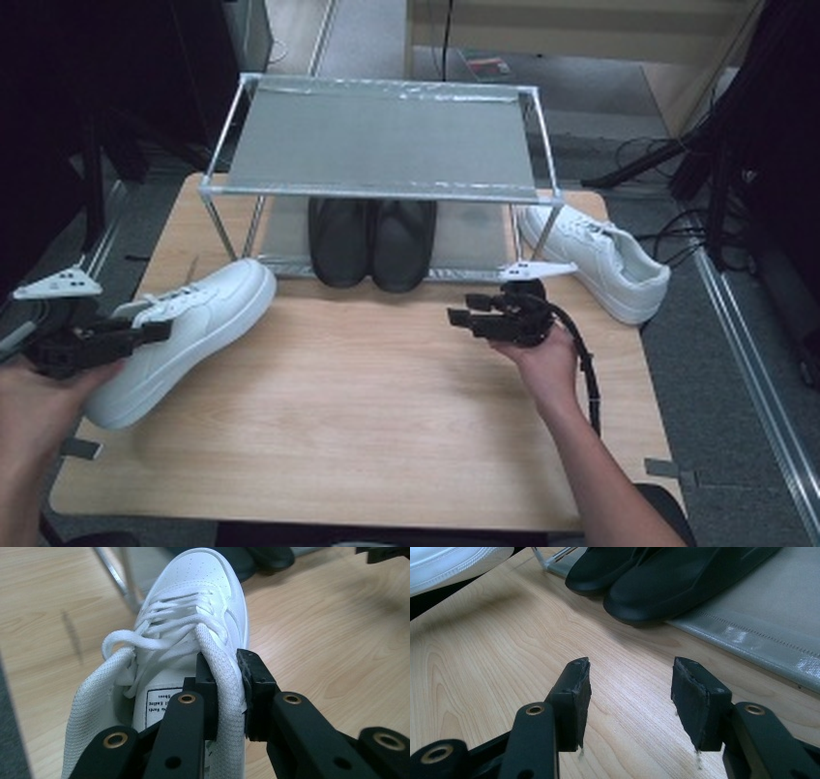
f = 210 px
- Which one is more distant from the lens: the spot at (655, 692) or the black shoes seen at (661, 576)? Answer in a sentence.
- It would be the black shoes seen at (661, 576).
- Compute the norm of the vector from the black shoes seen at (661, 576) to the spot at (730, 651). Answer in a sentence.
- I get 98 mm.
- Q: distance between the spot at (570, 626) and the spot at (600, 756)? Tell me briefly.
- Close to 163 mm.
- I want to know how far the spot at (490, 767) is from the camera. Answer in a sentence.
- It's 62 mm away.
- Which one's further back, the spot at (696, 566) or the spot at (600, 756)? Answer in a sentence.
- I'd go with the spot at (696, 566).
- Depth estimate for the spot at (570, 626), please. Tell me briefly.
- Close to 265 mm.
